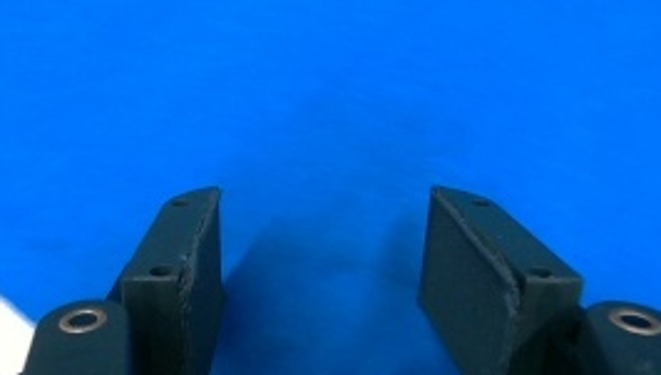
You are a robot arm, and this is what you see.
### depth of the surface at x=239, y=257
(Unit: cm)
10.8

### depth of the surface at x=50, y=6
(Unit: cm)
13.6

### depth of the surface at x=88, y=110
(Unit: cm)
12.4

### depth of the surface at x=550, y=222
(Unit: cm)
11.2

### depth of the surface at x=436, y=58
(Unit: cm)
12.9

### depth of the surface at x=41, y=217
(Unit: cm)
11.0

